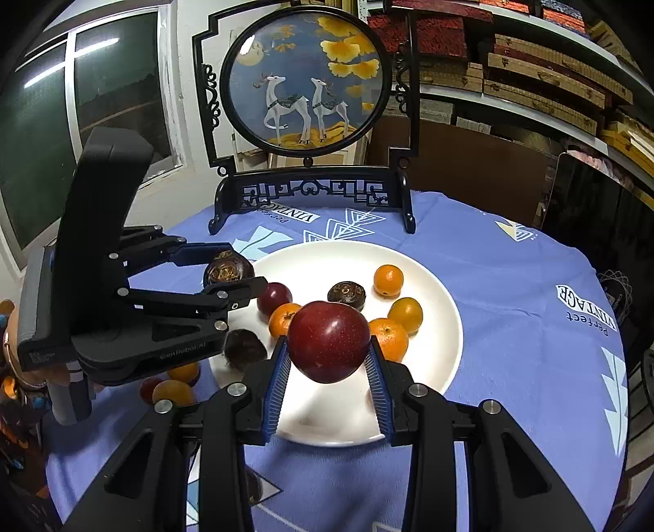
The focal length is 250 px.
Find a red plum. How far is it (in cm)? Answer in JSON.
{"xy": [329, 342], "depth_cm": 9.8}
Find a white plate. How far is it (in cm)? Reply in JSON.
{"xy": [444, 327], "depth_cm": 23.3}
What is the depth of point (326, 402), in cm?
20.1
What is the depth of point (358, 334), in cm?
10.2
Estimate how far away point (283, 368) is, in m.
0.097
